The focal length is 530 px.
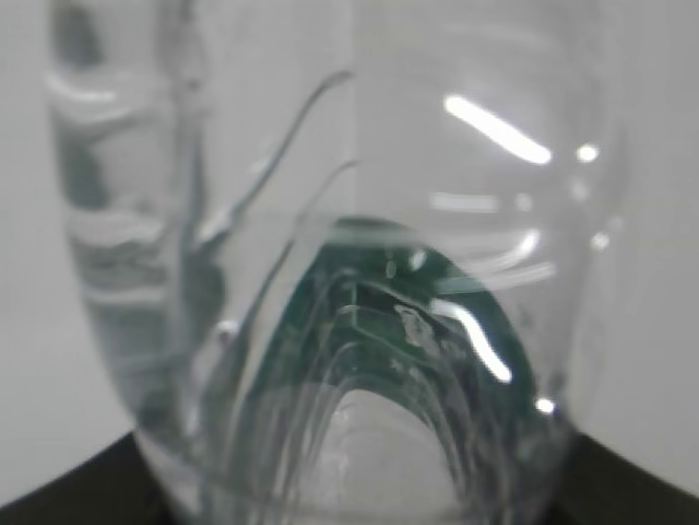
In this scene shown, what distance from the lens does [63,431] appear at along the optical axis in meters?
0.297

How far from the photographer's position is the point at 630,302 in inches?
11.83

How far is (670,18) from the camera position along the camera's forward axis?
0.311m

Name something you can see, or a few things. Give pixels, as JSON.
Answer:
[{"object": "blurred dark green label", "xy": [370, 317]}]

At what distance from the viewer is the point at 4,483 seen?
0.875 ft

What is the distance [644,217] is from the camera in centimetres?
30.7

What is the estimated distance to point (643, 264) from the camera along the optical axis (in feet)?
0.994

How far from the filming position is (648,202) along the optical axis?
0.307 m

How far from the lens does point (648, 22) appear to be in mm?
314
